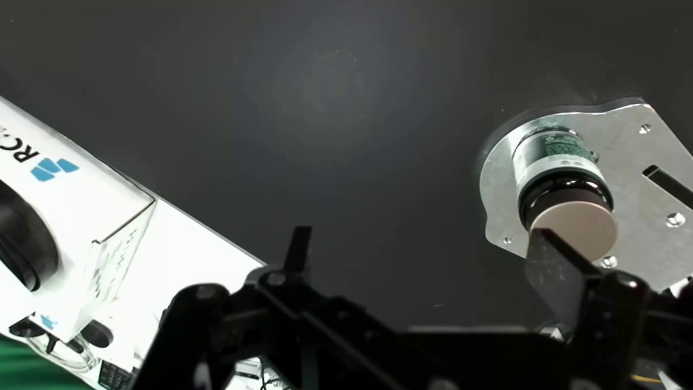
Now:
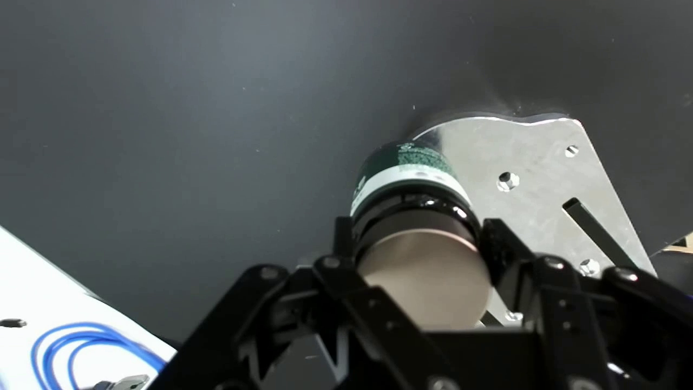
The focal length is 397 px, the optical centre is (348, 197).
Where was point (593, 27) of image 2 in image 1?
[655, 24]
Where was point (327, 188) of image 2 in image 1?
[438, 178]
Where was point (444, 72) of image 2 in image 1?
[524, 80]
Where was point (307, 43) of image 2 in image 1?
[412, 77]
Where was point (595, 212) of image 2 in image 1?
[674, 174]
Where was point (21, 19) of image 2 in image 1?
[214, 93]
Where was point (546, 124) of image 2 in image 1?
[618, 111]
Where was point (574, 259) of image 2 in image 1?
[659, 214]
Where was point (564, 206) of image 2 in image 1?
[644, 172]
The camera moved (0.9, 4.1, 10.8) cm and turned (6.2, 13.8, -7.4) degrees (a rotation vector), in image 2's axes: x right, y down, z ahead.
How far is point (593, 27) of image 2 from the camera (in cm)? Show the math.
In image 1: (655, 24)
Lens distortion: small
With the camera's turn undone = (655, 24) rotated by (-6.2, -13.8, 7.4) degrees = (530, 121)
Disparity in y = 121 − 27 = 94 px
Pixels from centre = 121 − 197 = -76 px
Depth = (focal length × move down − pixels from centre × move ahead) ÷ disparity = (397 × 4.1 − (-76) × 10.8) ÷ 94 = (1627.7 − (-820.8)) ÷ 94 = 2448.5 ÷ 94 = 26.0 cm
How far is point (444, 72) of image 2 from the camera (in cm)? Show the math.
In image 1: (524, 80)
Lens distortion: small
With the camera's turn undone = (524, 80) rotated by (-6.2, -13.8, 7.4) degrees = (426, 148)
Disparity in y = 148 − 72 = 76 px
Pixels from centre = 148 − 197 = -49 px
Depth = (focal length × move down − pixels from centre × move ahead) ÷ disparity = (397 × 4.1 − (-49) × 10.8) ÷ 76 = (1627.7 − (-529.2)) ÷ 76 = 2156.9 ÷ 76 = 28.4 cm
